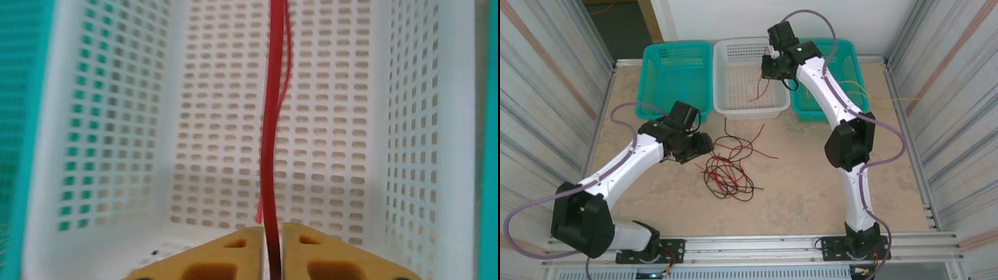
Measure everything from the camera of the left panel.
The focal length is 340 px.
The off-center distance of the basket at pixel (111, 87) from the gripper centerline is 0.135 metres to the left.
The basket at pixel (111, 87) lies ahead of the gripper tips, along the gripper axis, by 0.188 metres.
